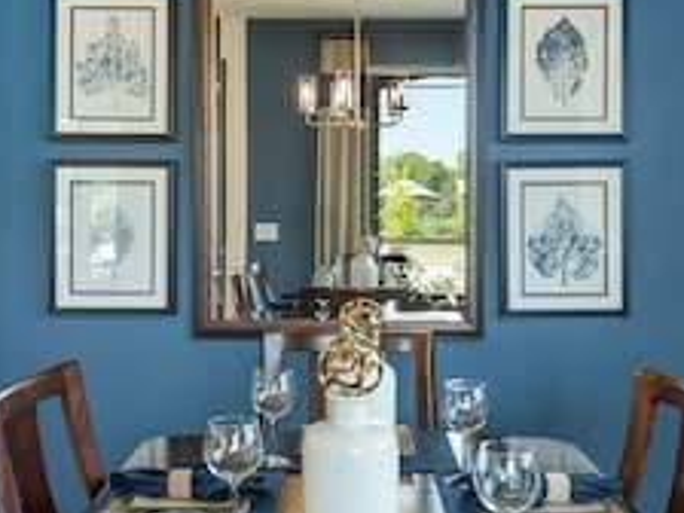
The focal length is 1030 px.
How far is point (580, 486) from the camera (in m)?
1.880
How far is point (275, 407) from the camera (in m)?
2.154
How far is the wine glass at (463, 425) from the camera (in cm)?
200.6
